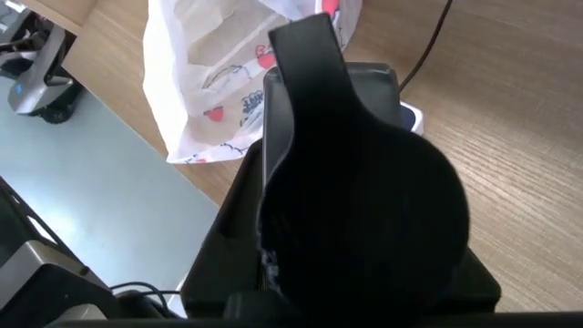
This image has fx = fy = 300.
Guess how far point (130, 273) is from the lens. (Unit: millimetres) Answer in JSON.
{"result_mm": 1298}
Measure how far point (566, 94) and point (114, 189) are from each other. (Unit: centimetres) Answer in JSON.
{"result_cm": 161.5}
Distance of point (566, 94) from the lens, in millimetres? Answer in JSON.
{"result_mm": 286}
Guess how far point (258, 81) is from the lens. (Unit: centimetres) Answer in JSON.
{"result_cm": 41.2}
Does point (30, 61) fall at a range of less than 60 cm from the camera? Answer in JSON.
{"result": false}
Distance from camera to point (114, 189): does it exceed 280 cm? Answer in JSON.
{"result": false}
